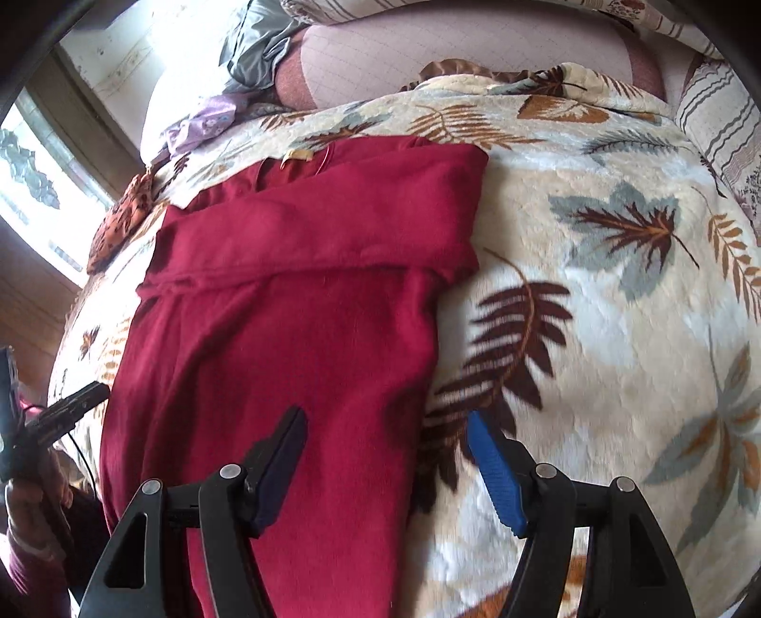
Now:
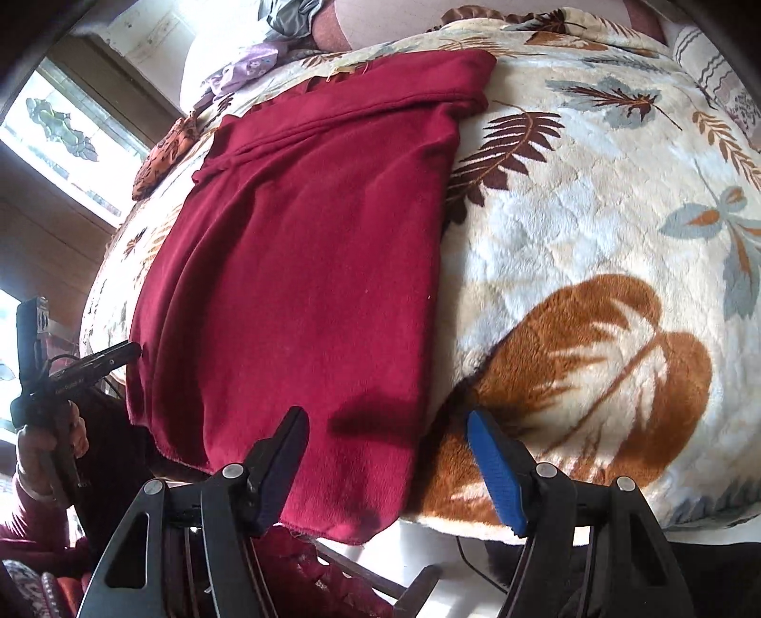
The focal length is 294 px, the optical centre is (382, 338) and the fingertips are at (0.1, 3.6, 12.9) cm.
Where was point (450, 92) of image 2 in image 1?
[430, 256]
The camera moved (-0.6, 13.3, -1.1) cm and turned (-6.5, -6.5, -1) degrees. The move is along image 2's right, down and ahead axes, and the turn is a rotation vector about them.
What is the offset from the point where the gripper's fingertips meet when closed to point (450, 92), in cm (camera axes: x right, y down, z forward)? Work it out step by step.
In image 1: (430, 256)
Lens distortion: too large to triangulate
Depth by eye ~ 17.3 cm
Right of the camera ~ 5.5 cm
Down from the camera ~ -20.1 cm
Offset = (right, down, depth) - fingertips = (5.5, -20.1, 17.3) - (0.1, 3.6, 12.9) = (5.4, -23.7, 4.4) cm
Between the fingers? no
